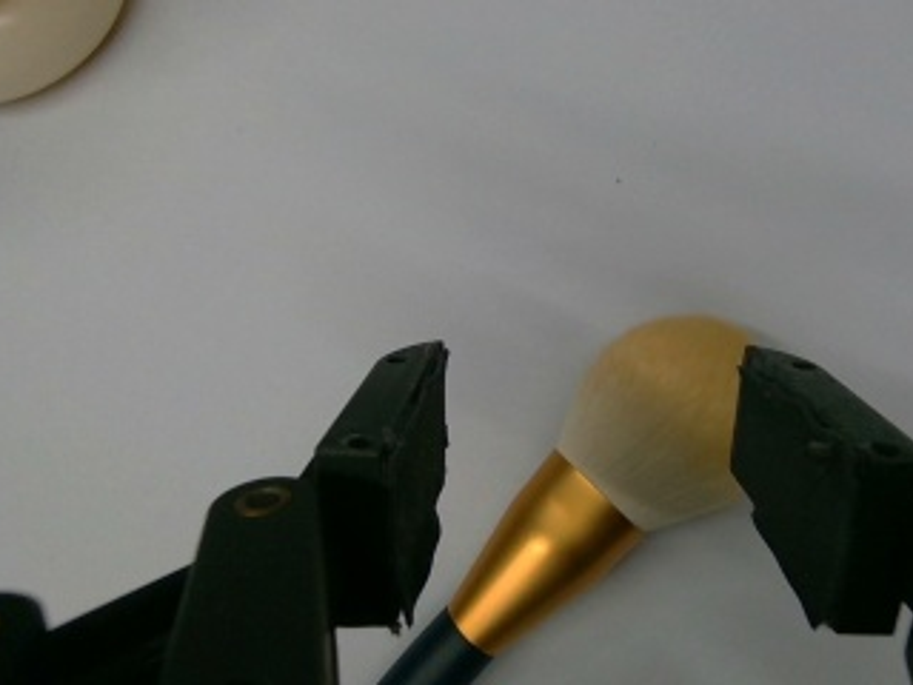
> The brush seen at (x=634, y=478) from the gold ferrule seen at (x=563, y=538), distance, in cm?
roughly 2.2 cm
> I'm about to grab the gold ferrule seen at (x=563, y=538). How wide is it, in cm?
I'd put it at 2.3 cm.
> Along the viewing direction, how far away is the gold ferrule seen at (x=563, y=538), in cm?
It's roughly 14.4 cm from the lens.
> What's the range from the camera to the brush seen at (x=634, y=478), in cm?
The camera is 14.0 cm from the brush seen at (x=634, y=478).
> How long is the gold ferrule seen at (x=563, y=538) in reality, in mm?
I'd guess 47 mm.
